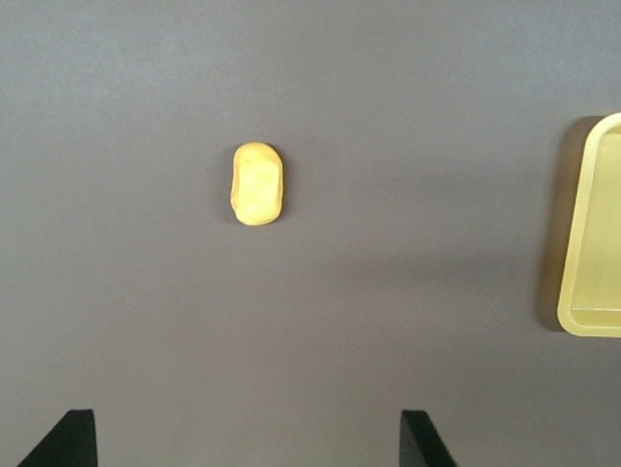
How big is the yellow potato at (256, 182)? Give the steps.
Physical size ≈ 8.7 cm
Opposite edges: (256, 143), (256, 224)
Size in pixels = 224 - 143 = 81 px
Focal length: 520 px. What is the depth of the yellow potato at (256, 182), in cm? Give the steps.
Distance = focal length * physical size / size in pixels = 520 * 8.7 / 81 = 55.9 cm
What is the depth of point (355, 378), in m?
0.648
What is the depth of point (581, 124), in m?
0.565
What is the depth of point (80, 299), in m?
0.634
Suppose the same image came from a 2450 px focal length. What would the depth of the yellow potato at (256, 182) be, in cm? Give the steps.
Distance = focal length * physical size / size in pixels = 2450 * 8.7 / 81 = 263.1 cm
